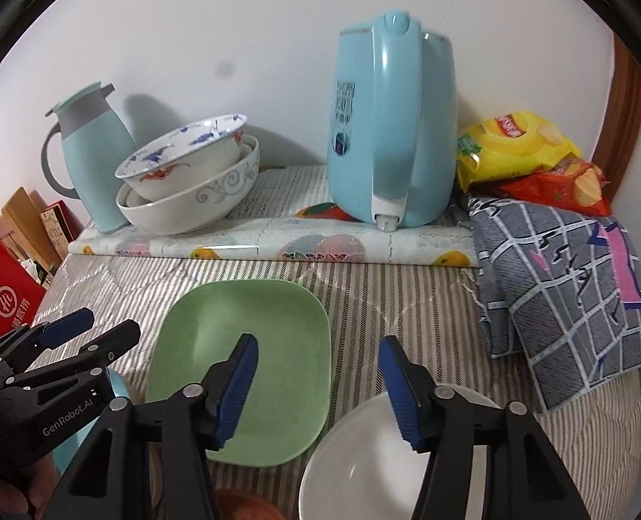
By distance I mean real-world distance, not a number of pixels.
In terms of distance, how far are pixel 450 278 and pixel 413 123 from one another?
0.152 meters

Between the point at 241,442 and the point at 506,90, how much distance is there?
50.5 cm

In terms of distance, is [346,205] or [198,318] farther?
[346,205]

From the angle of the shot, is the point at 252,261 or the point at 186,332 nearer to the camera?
the point at 186,332

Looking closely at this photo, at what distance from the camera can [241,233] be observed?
0.260 metres

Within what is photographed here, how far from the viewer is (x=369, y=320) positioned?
0.696 feet

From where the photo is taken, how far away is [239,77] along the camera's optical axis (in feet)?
0.960

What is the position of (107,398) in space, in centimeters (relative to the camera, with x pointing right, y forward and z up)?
(-10.2, 8.2, -6.4)

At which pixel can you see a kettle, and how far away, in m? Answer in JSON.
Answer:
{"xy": [390, 122], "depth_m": 0.142}

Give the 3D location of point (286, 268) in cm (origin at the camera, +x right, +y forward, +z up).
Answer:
(-3.3, 25.5, -0.8)

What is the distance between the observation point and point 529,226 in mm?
178

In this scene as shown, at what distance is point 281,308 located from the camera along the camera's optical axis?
0.215 metres

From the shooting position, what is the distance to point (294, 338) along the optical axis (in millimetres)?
207

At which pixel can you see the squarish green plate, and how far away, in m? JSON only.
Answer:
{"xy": [290, 367], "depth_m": 0.192}

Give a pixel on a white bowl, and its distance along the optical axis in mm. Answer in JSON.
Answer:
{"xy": [366, 474], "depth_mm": 118}

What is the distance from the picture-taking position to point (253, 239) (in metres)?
0.251

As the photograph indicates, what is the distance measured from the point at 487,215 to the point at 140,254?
1.244ft

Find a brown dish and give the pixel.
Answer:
[248,517]

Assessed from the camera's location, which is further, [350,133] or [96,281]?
[96,281]

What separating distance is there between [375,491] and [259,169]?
41.9cm

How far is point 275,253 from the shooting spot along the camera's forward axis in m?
0.247
